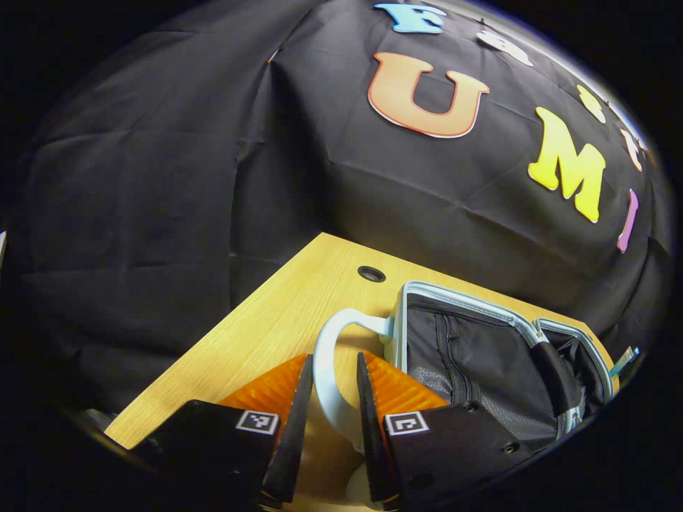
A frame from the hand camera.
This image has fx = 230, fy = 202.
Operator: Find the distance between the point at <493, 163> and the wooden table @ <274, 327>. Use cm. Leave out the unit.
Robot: 54.1
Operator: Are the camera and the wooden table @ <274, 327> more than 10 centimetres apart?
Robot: yep
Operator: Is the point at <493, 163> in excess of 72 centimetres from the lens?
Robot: nope
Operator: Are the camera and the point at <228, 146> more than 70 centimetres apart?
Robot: nope
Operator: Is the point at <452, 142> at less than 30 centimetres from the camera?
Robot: nope
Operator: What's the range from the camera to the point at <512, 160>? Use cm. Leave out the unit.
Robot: 36.6
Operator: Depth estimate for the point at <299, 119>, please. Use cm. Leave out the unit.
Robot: 40.6
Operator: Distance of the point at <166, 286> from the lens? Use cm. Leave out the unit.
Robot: 42.8
